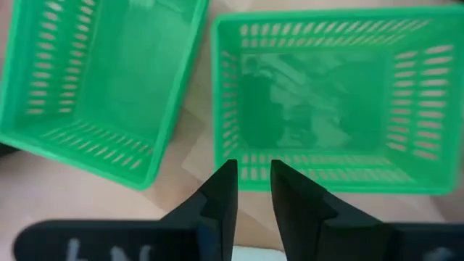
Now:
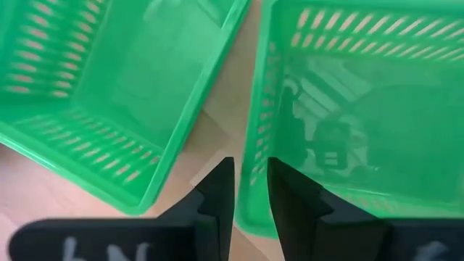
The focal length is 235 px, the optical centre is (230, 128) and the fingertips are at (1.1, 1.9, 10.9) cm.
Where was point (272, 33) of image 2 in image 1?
[221, 44]
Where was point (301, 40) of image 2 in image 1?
[250, 43]
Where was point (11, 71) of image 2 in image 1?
[29, 98]
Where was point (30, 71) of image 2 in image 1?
[42, 96]
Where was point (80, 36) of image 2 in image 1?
[74, 61]
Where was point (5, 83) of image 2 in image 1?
[25, 108]
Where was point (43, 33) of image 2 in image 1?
[47, 64]
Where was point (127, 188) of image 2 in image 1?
[133, 172]
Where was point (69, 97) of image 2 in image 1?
[73, 112]
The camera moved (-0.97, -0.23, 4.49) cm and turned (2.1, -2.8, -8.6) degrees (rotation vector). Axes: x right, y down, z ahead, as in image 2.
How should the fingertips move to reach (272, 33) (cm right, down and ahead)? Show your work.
Same point in image 1: (221, 44)
Lens distortion: small
With the camera's turn undone = (221, 44) rotated by (-2.1, 2.8, 8.6) degrees = (244, 54)
Disparity in x = 244 − 272 = -28 px
Pixels from centre = 244 − 230 = 14 px
Depth = (focal length × move right − pixels from centre × move ahead) / disparity = (235 × (-0.97) − 14 × 4.49) / (-28) = (-227.95 − 62.86) / (-28) = -290.81 / (-28) = 10.4 cm
Right of the camera = (x − centre x) × depth / focal length = (272 − 230) × 10.4 / 235 = 1.9 cm
Down from the camera = (y − centre y) × depth / focal length = (33 − 128) × 10.4 / 235 = -4.2 cm
From the fingertips = (right, down, depth) − fingertips = (1.9, -4.2, 10.4) − (1.1, 1.9, 10.9) = (0.8, -6.1, -0.5) cm
Would the fingertips close on that exact spot? no
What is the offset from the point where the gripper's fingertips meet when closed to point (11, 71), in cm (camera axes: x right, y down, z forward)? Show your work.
Same point in image 1: (29, 98)
Lens distortion: small
With the camera's turn undone = (29, 98) rotated by (-2.1, 2.8, 8.6) degrees = (55, 80)
Disparity in x = 55 − 11 = 44 px
Pixels from centre = 55 − 230 = -175 px
Depth = (focal length × move right − pixels from centre × move ahead) / disparity = (235 × (-0.97) − (-175) × 4.49) / 44 = (-227.95 − (-785.75)) / 44 = 557.8 / 44 = 12.7 cm
Right of the camera ≈ -12.0 cm
Down from the camera ≈ -3.2 cm
From the fingertips = (right, down, depth) − fingertips = (-12.0, -3.2, 12.7) − (1.1, 1.9, 10.9) = (-13.1, -5.1, 1.8) cm
Would the fingertips close on that exact spot? no
